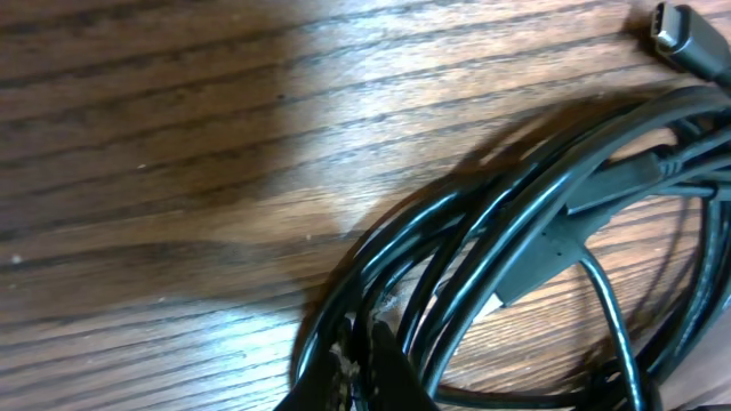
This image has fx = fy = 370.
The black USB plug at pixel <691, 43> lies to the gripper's right.
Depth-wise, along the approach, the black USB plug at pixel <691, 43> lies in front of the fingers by 1.1 in.
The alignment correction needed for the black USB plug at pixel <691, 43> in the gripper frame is 3.2 in right and 2.7 in up.
